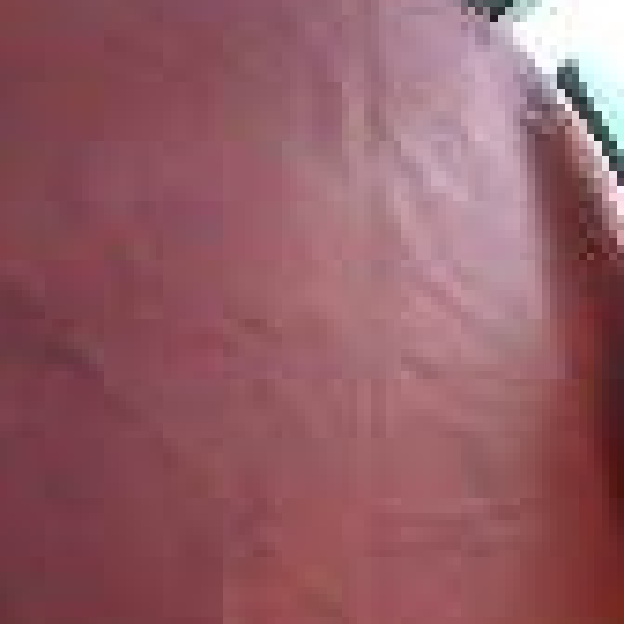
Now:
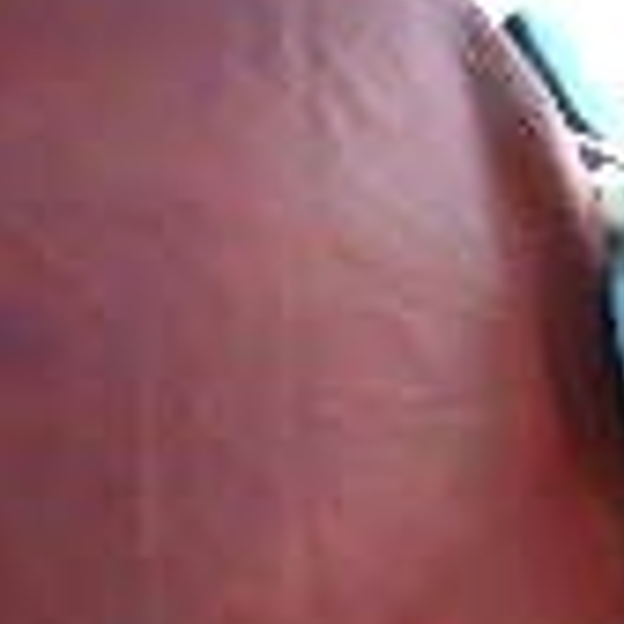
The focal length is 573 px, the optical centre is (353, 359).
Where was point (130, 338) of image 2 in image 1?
[196, 474]
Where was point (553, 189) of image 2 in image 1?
[612, 269]
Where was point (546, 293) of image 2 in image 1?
[602, 381]
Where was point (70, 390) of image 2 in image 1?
[138, 535]
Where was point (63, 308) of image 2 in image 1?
[127, 446]
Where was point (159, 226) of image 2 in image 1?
[223, 346]
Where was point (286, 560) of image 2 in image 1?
out of view
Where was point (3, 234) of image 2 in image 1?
[62, 364]
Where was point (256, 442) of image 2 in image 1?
[322, 575]
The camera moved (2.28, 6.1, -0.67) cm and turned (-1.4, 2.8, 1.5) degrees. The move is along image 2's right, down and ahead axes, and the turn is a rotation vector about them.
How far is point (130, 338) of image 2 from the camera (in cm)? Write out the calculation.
Same point in image 1: (196, 474)
Lens distortion: too large to triangulate
Depth ~ 26.9 cm
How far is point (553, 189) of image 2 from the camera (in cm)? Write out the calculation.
Same point in image 1: (612, 269)
Lens distortion: too large to triangulate
Depth ~ 57.3 cm
